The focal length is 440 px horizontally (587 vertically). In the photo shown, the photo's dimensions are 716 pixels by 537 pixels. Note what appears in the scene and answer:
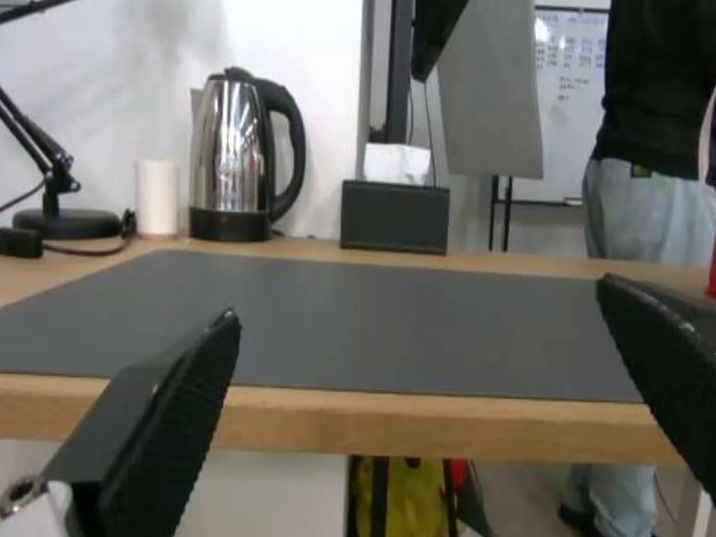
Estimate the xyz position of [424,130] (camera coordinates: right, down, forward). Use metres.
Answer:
(0.436, -0.671, 2.801)

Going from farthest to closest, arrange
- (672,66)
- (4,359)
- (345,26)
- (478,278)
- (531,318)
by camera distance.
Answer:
(672,66) > (345,26) > (478,278) > (531,318) > (4,359)

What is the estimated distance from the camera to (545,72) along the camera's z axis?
7.881ft

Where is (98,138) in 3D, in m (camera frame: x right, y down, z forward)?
(-0.522, -0.197, 0.895)

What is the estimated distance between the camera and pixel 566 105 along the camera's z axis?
2.370 meters

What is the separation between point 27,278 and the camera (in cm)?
43.8

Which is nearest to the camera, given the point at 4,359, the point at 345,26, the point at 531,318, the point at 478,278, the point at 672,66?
the point at 4,359

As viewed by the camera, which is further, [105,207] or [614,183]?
[614,183]

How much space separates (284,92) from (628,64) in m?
0.923

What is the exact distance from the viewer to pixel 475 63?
1.754 m

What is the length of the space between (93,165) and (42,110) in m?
0.122

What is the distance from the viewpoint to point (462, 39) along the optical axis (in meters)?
1.766

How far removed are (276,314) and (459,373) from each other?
0.170 meters

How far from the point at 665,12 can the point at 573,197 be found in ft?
4.934

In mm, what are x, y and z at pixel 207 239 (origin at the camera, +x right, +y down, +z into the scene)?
(-259, -38, 760)

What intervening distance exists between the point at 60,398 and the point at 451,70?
185.9cm

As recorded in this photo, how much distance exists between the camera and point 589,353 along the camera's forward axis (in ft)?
1.156

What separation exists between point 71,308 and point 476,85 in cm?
170.9

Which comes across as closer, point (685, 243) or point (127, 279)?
point (127, 279)

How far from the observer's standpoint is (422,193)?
30.74 inches

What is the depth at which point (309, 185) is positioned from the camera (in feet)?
2.941

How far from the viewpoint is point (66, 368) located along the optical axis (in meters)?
0.255
